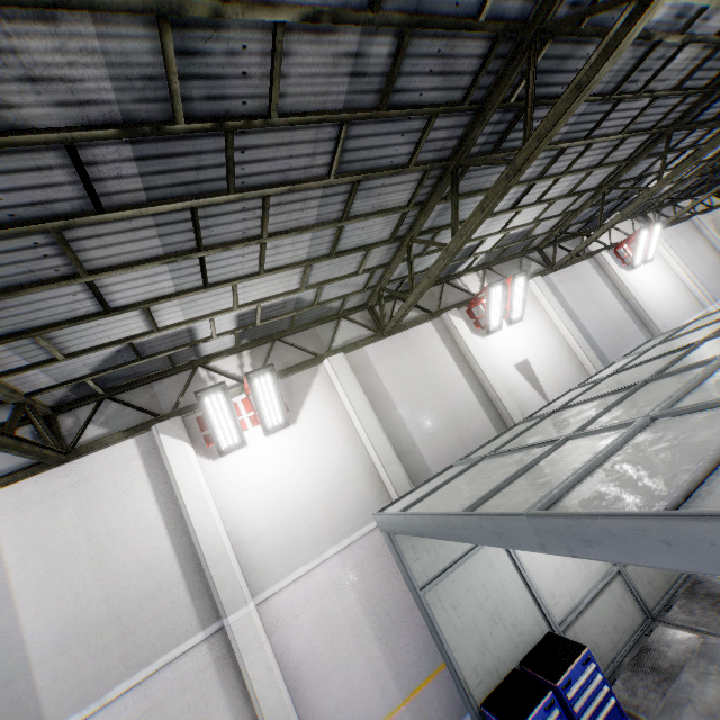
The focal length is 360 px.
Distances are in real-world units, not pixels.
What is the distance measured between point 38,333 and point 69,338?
505 millimetres

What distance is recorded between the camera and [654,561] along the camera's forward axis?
7.01ft

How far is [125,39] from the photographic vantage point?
9.11 feet

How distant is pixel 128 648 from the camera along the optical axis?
6145 mm

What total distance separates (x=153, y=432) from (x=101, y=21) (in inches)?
259

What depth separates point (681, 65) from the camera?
6.96 metres

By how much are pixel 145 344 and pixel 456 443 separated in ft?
24.5

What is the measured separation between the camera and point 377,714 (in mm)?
6777

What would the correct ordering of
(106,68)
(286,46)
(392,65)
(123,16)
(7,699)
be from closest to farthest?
(123,16), (106,68), (286,46), (392,65), (7,699)

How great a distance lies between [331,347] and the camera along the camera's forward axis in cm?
944

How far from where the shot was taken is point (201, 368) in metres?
8.30

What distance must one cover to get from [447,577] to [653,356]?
6314mm

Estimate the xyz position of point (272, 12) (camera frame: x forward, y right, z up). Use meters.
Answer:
(3.01, -0.73, 2.90)

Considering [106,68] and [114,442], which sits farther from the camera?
[114,442]

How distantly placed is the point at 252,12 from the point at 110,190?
7.23 feet

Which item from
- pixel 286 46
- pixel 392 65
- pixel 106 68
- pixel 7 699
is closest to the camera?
pixel 106 68

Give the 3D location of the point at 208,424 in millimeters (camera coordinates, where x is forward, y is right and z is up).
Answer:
(7156, -3008, -1286)

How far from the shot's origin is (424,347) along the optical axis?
1027 centimetres

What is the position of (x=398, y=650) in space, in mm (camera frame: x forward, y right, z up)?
(7270, 784, -5872)

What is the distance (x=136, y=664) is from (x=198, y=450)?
142 inches

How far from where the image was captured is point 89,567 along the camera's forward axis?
6.39 metres

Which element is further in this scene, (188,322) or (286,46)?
(188,322)

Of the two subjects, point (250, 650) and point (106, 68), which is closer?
point (106, 68)
